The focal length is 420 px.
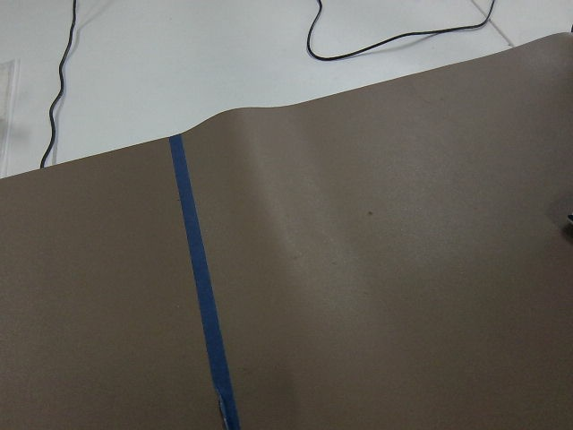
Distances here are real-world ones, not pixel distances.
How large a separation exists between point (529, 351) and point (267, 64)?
42.8cm

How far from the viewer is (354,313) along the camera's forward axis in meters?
0.254

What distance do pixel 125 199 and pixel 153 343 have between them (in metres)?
0.112

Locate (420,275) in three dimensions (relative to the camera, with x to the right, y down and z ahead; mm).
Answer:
(84, 37, 263)

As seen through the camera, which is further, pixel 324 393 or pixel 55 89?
pixel 55 89

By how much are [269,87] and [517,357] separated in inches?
15.40

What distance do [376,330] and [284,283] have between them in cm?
6.3

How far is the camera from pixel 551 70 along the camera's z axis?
0.345m

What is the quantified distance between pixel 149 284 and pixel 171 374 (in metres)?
0.061

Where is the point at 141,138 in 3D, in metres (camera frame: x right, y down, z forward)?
(-0.166, -0.090, 0.476)

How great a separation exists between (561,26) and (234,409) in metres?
0.602

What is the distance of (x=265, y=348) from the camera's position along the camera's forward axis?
9.71 inches

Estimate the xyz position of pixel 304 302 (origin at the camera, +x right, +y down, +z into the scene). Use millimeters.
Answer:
(11, 53, 259)

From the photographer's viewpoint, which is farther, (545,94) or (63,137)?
(63,137)

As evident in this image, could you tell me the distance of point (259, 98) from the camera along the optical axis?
19.64 inches

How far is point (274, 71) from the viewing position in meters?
0.520

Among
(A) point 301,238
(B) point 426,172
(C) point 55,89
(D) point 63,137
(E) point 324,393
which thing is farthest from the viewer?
(C) point 55,89

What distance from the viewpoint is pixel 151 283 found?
273 millimetres

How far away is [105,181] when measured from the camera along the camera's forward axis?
31.7 centimetres

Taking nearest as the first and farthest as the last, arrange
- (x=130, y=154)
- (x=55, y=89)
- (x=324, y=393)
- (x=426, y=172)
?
1. (x=324, y=393)
2. (x=426, y=172)
3. (x=130, y=154)
4. (x=55, y=89)

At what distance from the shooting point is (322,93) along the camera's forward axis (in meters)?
0.496

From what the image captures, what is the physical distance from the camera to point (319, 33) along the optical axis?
0.552 meters
